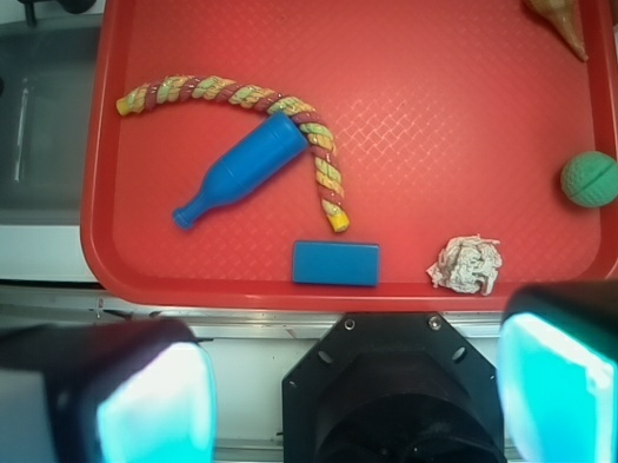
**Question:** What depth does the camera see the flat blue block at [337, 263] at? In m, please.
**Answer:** about 0.271 m

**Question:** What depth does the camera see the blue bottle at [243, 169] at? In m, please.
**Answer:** about 0.264 m

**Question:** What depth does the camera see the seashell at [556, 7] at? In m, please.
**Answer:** about 0.305 m

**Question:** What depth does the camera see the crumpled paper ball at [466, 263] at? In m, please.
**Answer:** about 0.257 m

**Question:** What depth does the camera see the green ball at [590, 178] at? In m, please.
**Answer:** about 0.270 m

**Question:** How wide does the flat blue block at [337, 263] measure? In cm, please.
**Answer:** about 2.9 cm

